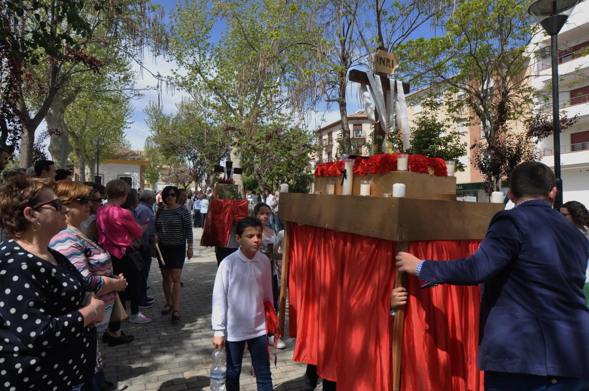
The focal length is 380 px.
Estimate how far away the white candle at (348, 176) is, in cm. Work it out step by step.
Endpoints: (349, 158), (346, 195)
Real size ≈ 28.7 cm
Apparent size = √((349 - 346)² + (195 - 158)²) = 37 px
Depth = focal length · real size / apparent size = 380 · 28.7 / 37 = 294.8 cm
